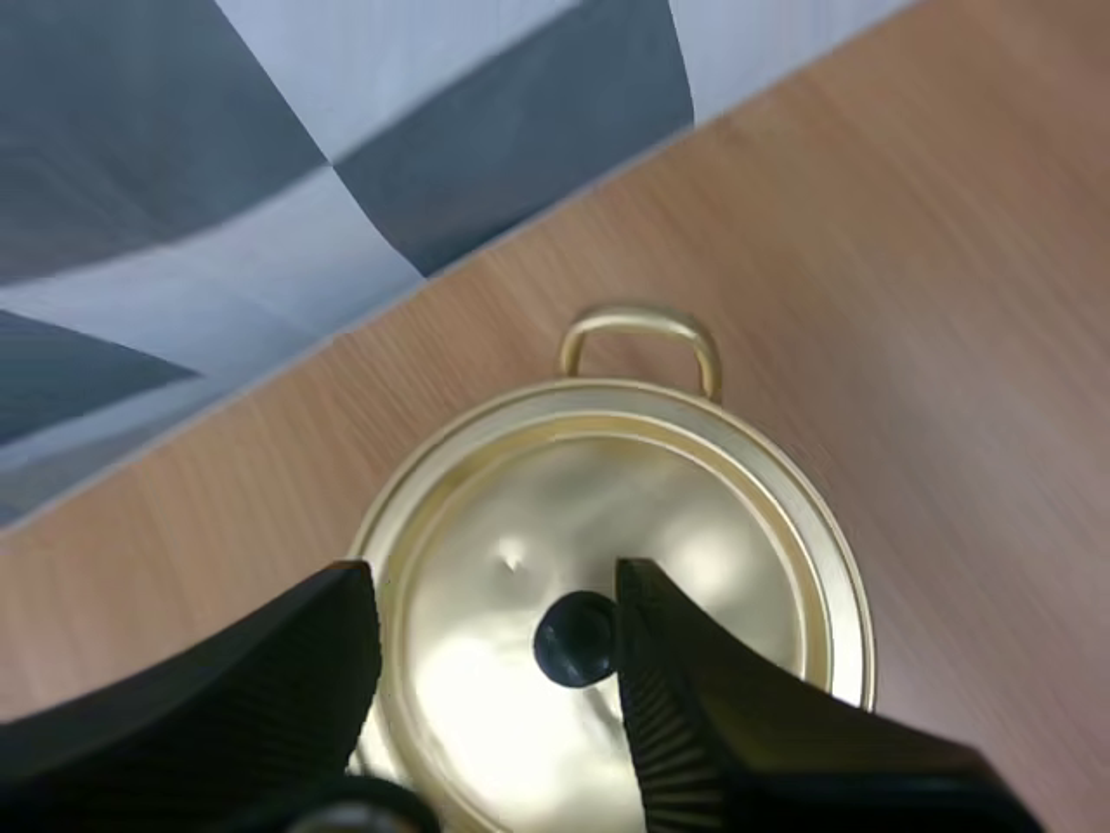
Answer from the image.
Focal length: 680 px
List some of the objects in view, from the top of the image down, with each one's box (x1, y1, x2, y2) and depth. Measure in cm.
1. checkered cloth: [0, 0, 907, 521]; 25.0 cm
2. gold metal pot: [352, 305, 874, 831]; 23.3 cm

